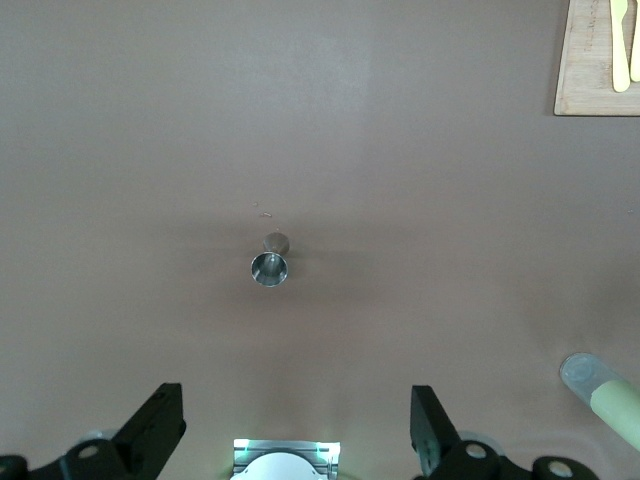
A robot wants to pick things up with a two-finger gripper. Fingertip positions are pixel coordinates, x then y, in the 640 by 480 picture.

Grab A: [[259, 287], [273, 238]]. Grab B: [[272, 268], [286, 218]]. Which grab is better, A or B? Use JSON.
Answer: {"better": "A", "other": "finger_hits_object"}

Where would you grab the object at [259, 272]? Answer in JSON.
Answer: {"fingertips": [[247, 258], [294, 270]]}

